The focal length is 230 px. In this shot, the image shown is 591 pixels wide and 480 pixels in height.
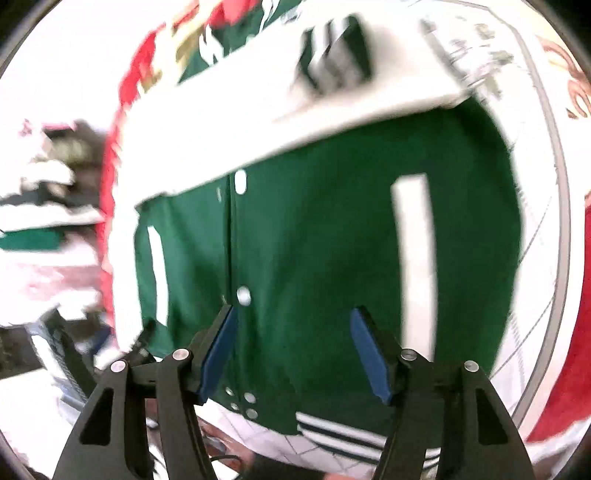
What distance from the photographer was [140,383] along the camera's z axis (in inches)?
2.17

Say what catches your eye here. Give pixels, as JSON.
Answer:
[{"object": "green jacket", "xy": [314, 240]}, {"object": "striped cuff", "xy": [336, 55]}]

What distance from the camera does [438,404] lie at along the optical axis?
0.04 m

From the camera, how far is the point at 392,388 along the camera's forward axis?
59 mm

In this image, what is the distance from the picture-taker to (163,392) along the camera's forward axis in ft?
0.17

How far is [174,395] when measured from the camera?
0.05 meters

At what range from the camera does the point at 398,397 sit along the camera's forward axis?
57 millimetres

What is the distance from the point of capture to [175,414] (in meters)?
0.04

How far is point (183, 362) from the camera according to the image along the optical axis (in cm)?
6.8
